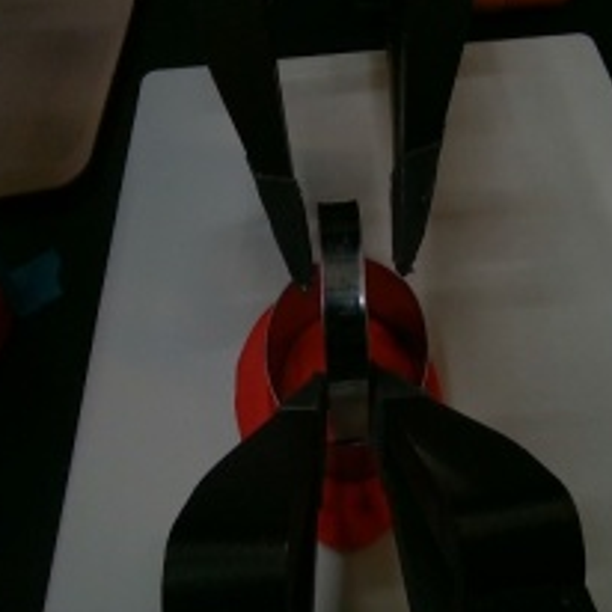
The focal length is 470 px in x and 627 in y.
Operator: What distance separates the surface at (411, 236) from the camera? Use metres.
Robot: Approx. 0.152 m
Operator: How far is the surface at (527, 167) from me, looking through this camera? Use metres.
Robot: Approx. 0.220 m
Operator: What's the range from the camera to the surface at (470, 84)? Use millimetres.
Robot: Approx. 248 mm
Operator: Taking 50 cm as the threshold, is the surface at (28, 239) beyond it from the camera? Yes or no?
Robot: No
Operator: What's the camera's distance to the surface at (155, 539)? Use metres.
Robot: Approx. 0.164 m
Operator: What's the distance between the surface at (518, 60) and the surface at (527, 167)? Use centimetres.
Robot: Approx. 6.2 cm
